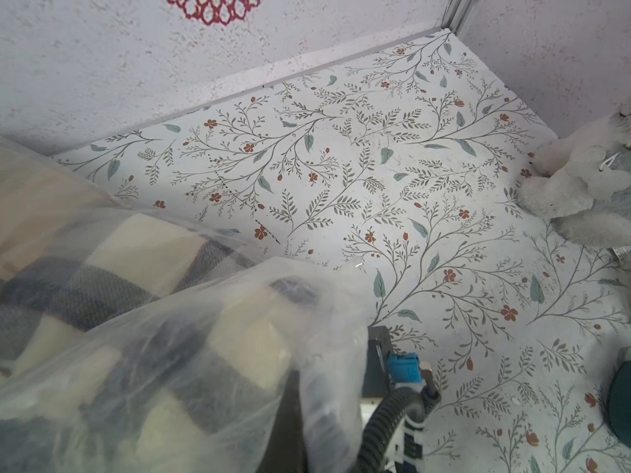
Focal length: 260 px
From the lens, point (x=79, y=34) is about 31.1cm away.
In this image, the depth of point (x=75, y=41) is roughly 31.5cm.
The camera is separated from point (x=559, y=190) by 31.6cm.
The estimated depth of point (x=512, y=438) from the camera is 25.8cm.
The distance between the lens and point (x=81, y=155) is 36.7cm.
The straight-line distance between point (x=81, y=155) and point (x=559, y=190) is 62.2cm.
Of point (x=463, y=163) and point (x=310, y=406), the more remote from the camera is point (x=463, y=163).
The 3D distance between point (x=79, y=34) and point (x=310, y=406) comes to 45.4cm.
